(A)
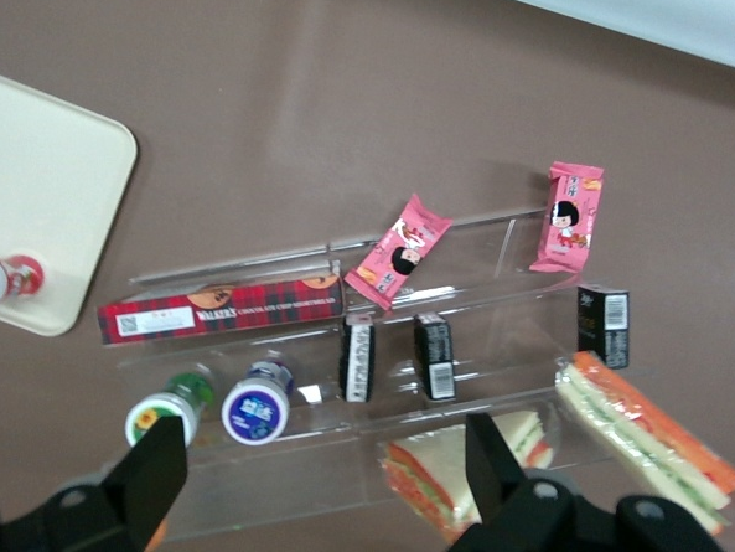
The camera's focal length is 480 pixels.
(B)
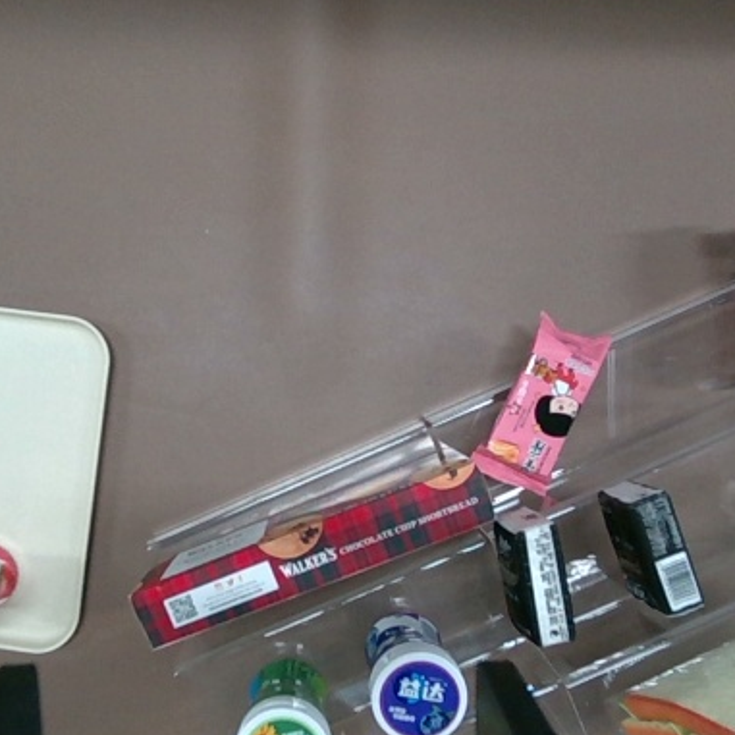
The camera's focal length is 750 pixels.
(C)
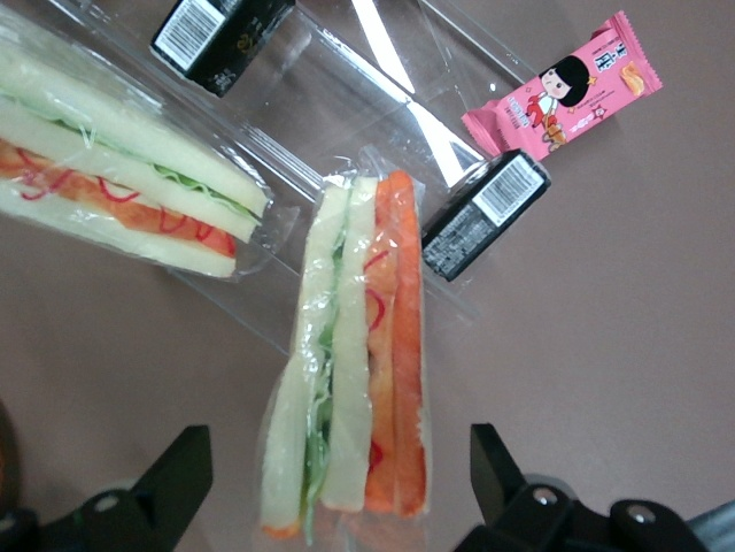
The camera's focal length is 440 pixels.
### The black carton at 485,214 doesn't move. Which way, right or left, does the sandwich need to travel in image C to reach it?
right

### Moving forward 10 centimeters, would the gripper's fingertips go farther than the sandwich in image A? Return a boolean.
False

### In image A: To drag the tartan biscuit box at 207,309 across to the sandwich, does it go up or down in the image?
down

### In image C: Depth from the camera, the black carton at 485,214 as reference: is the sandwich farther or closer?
closer

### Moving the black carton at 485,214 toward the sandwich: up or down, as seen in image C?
down

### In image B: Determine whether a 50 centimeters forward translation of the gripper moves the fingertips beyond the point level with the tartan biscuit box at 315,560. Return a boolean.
True

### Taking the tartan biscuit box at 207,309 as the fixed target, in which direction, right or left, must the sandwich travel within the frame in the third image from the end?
left

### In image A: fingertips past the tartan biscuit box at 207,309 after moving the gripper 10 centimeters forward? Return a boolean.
False

